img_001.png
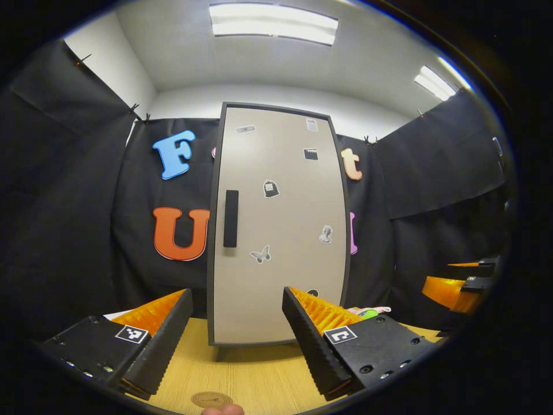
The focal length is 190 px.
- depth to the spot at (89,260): 463 millimeters.
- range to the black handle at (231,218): 412 millimeters.
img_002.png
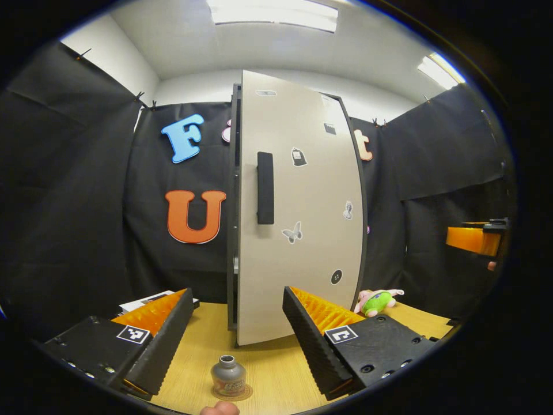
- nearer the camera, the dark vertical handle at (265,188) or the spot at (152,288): The dark vertical handle at (265,188).
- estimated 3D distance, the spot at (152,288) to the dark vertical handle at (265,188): 870 millimeters.
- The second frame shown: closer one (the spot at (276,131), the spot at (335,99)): The spot at (276,131).
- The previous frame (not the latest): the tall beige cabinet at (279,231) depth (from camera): 447 millimeters.
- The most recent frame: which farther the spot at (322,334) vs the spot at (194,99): The spot at (194,99).
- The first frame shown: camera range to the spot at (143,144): 847 millimeters.
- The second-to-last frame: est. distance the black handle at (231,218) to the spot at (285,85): 2236 millimeters.
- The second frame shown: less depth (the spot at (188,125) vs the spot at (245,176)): The spot at (245,176).
